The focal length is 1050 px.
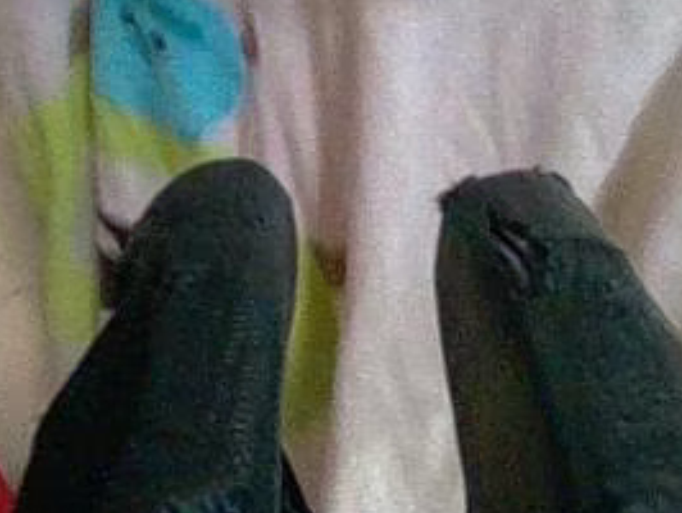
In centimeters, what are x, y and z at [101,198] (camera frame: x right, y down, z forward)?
(-10.4, -2.5, 44.8)

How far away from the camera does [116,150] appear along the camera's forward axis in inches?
16.81

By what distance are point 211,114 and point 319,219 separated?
67 mm

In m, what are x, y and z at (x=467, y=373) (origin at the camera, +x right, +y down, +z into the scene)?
(0.010, 0.010, 0.089)

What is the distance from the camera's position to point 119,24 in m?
0.38

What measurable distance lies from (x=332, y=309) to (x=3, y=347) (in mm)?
519

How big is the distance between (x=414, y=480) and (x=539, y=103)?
0.765ft

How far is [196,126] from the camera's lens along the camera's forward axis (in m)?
0.41

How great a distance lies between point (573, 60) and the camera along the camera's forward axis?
36.3 centimetres

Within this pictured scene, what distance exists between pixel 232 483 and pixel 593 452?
2.2cm

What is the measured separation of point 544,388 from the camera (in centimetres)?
7.0

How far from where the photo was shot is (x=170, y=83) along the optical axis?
1.314ft

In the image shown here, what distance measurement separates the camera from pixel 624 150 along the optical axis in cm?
38.5

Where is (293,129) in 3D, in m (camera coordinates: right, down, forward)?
(-0.019, -0.050, 0.412)

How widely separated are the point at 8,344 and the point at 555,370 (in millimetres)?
894

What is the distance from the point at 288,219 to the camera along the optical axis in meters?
0.10

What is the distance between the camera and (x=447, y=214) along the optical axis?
3.64 inches
